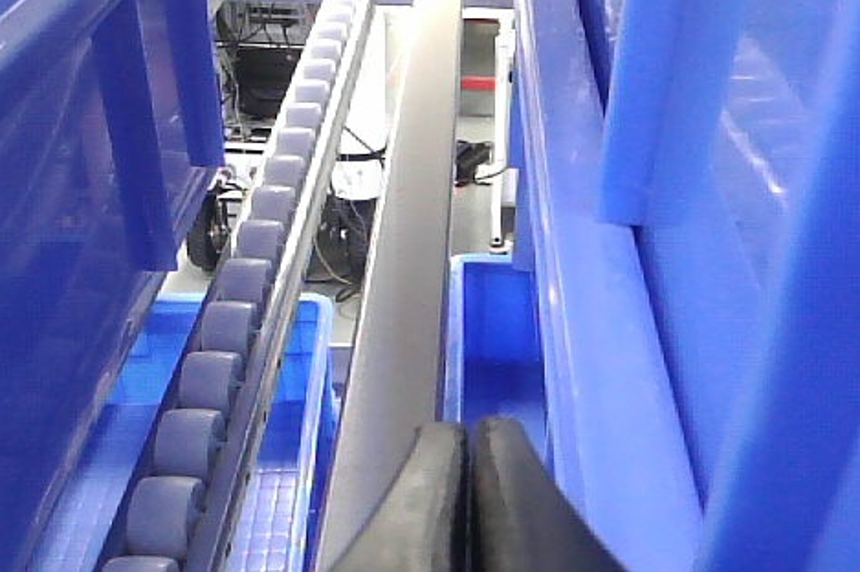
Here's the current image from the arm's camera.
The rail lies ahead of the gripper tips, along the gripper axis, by 38.7 centimeters.
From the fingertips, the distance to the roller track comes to 33.6 centimeters.
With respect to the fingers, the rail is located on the left.
